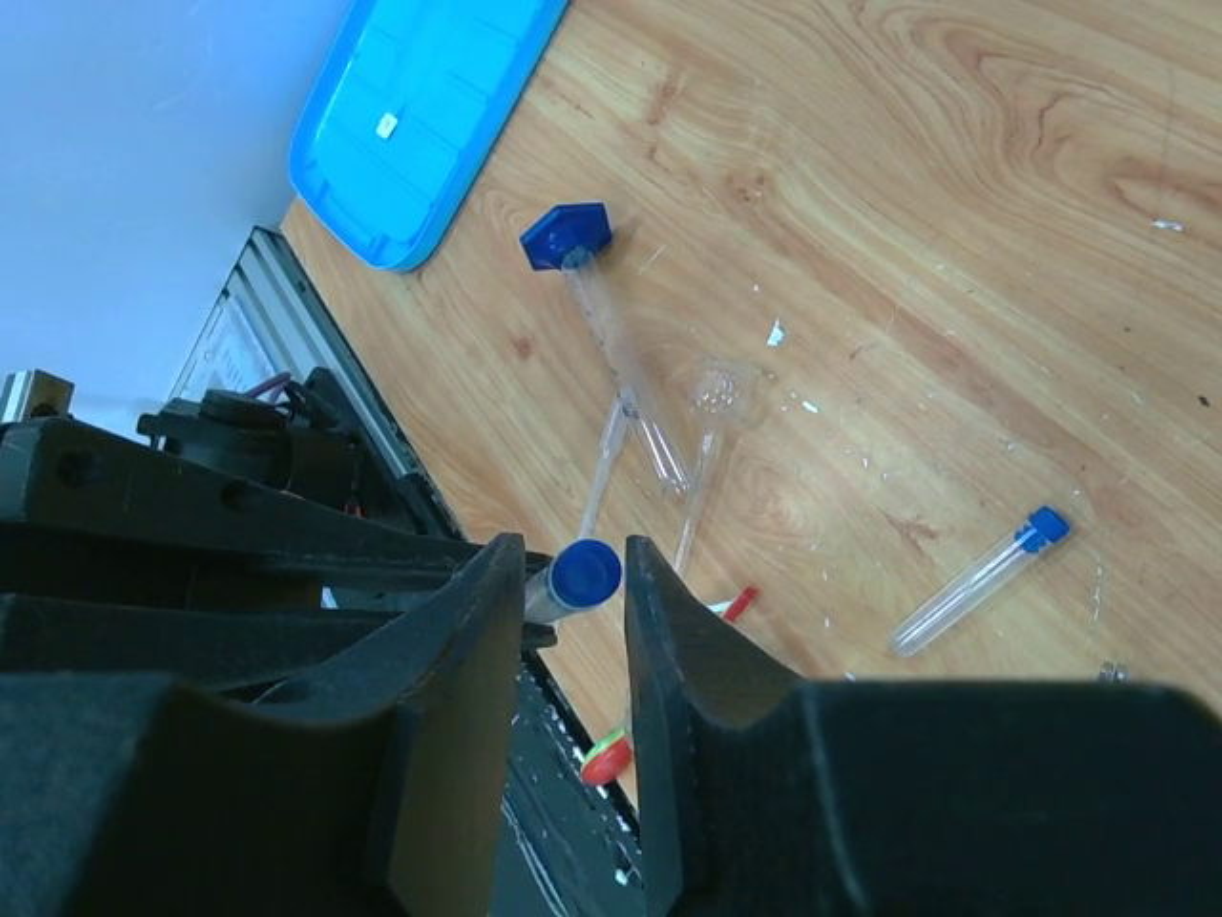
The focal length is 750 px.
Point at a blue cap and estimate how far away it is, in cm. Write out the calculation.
Position in the image: (587, 572)
Opposite edges: (570, 545), (599, 603)
Apparent span = √((599 - 570)² + (603 - 545)²) = 65 px
True span ≈ 1.3 cm
Distance from the camera = focal length × true span / apparent span = 750 × 1.3 / 65 = 15.0 cm
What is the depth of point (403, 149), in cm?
57.4
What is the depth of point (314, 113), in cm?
65.0
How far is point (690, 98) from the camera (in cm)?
42.1
